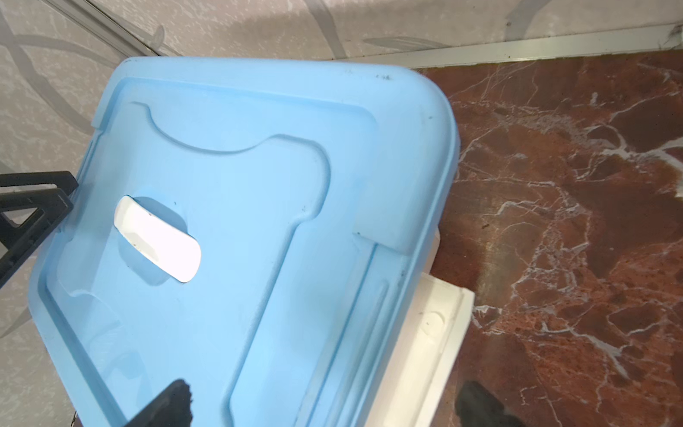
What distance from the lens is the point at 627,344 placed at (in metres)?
0.212

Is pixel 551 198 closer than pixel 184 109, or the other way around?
pixel 184 109

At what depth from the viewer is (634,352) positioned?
0.209 m

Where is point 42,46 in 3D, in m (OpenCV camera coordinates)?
(-0.467, -0.244, 0.432)

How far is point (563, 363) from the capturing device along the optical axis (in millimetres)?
223

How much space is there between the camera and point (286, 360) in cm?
12.2

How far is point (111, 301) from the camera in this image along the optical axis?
0.189m

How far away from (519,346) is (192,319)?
9.43 inches

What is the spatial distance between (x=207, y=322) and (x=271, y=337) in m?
0.042

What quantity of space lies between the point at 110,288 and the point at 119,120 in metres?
0.141

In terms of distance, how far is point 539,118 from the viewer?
27.2cm

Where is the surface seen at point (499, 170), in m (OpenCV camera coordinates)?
(0.140, -0.035, 0.275)

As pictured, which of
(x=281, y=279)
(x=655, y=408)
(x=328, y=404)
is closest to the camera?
(x=328, y=404)

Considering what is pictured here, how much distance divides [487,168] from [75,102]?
0.637 m

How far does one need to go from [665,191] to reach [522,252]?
95 mm

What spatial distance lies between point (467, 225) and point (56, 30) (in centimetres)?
65.5

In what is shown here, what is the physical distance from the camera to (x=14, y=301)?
0.443 meters

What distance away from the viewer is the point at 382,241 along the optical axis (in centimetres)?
11.4

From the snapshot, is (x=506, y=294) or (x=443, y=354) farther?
(x=506, y=294)

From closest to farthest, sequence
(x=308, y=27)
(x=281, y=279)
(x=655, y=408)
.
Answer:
(x=281, y=279) → (x=655, y=408) → (x=308, y=27)

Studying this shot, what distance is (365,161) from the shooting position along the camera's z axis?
129 millimetres

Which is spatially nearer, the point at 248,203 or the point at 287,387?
the point at 287,387

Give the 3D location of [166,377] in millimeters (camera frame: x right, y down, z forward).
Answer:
(-96, 84, 150)
